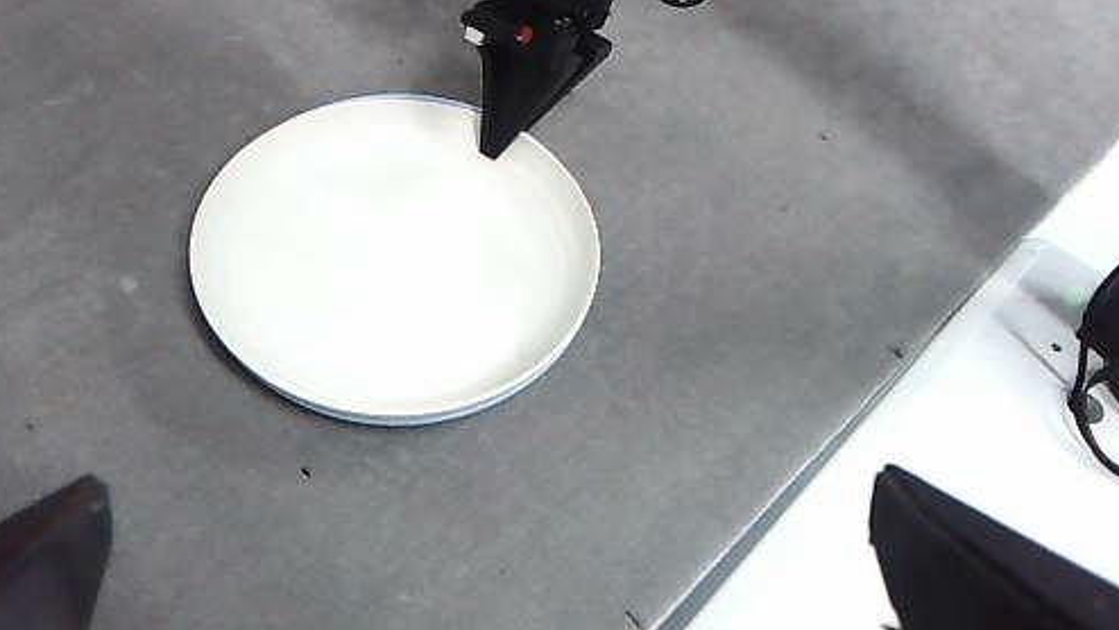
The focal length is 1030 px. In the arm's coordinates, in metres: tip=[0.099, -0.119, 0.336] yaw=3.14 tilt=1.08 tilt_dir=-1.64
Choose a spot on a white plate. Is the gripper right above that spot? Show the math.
White plate: at (393, 259)
Where the gripper would land: below the picture
Error right in the picture: about -0.022 m
Error up in the picture: about 0.294 m
Picture right, in the arm's axes = (cos(yaw), sin(yaw)) = (cos(3.14), sin(3.14)) = (-1.000, 0.002)
Picture up, in the arm's axes = (-sin(yaw), cos(yaw)) = (-0.002, -1.000)
Move = error right * picture right + error up * picture up = -0.022 * (-1.000, 0.002) + 0.294 * (-0.002, -1.000) = (0.021, -0.294) m
New position = tip + move = (0.099, -0.119) + (0.021, -0.294) = (0.120, -0.413) m
Length of the move = sqrt(0.021^2 + (-0.294)^2) = 0.295 m
Lined up (within 0.02 m)? 0.295 >= 0.02, so no
